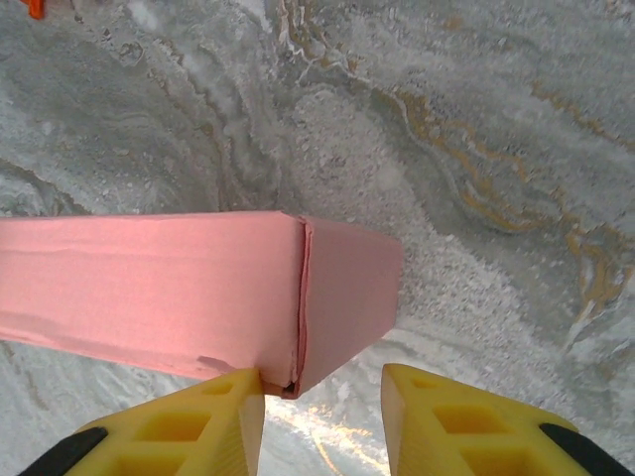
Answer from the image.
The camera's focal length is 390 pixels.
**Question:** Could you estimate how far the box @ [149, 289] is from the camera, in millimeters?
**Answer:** 104 mm.

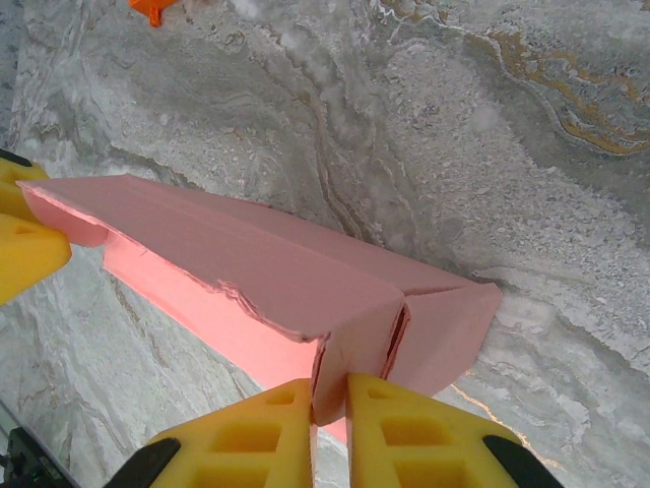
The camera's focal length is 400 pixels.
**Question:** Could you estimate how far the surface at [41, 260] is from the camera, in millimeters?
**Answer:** 156 mm.

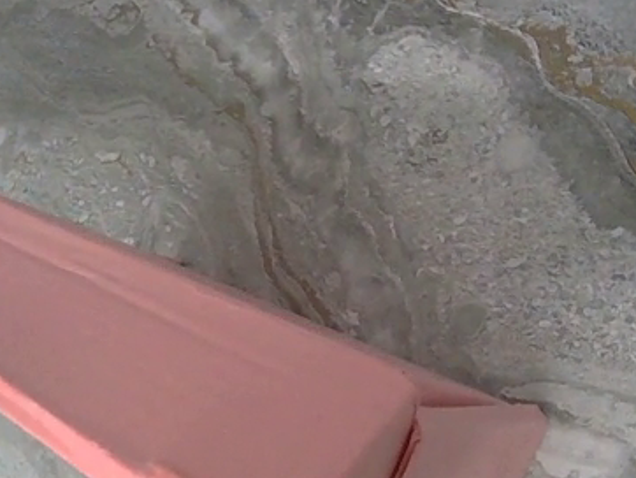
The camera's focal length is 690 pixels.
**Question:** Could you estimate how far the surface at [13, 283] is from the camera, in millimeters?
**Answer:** 149 mm.

